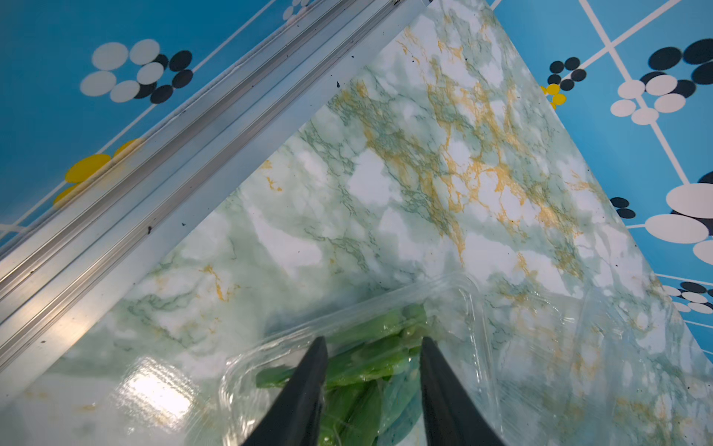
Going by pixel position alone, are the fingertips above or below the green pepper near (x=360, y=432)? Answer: above
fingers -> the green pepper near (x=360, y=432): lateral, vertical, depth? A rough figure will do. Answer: 0.01 m left; 0.13 m down; 0.03 m forward
